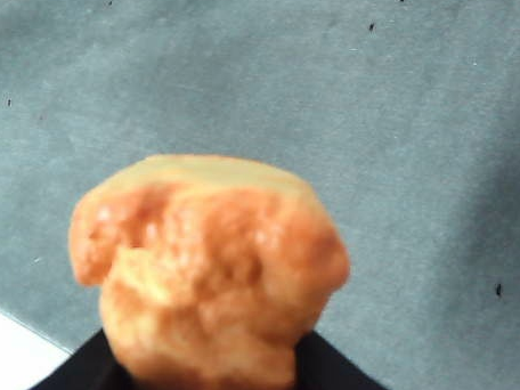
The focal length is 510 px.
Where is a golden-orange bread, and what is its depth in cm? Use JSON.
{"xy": [218, 258], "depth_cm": 8.1}
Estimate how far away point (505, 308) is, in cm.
24.2
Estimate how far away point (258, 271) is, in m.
0.083
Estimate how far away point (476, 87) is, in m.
0.272
